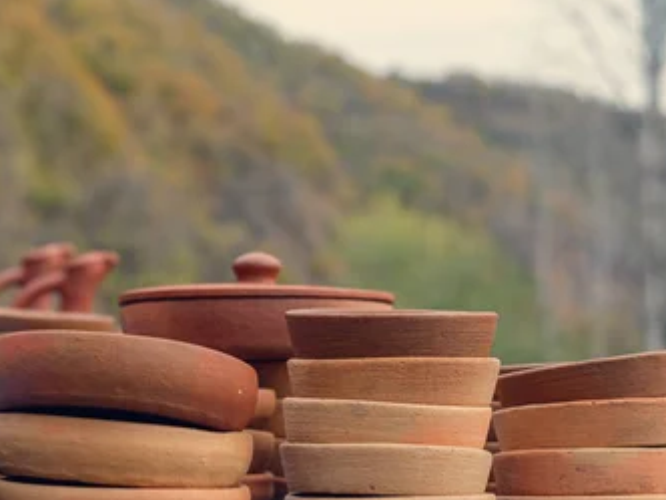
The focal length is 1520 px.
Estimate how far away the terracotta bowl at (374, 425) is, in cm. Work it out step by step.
Edges: (283, 420), (489, 429)
True size ≈ 28.3 cm
Size in pixels = √((489 − 283)² + (429 − 420)²) = 206 px
Distance = focal length × true size ÷ size in pixels = 1520 × 28.3 ÷ 206 = 208.8 cm
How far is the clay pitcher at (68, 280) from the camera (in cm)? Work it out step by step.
Edges: (20, 308), (113, 251)
True size ≈ 24.2 cm
Size in pixels = √((113 − 20)² + (308 − 251)²) = 109 px
Distance = focal length × true size ÷ size in pixels = 1520 × 24.2 ÷ 109 = 337.5 cm
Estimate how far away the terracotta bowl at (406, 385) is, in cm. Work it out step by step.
Edges: (289, 381), (496, 381)
True size ≈ 28.7 cm
Size in pixels = 496 − 289 = 207 px
Distance = focal length × true size ÷ size in pixels = 1520 × 28.7 ÷ 207 = 210.7 cm
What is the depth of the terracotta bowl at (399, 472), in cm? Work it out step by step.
Edges: (283, 469), (489, 472)
True size ≈ 28.0 cm
Size in pixels = √((489 − 283)² + (472 − 469)²) = 206 px
Distance = focal length × true size ÷ size in pixels = 1520 × 28.0 ÷ 206 = 206.6 cm
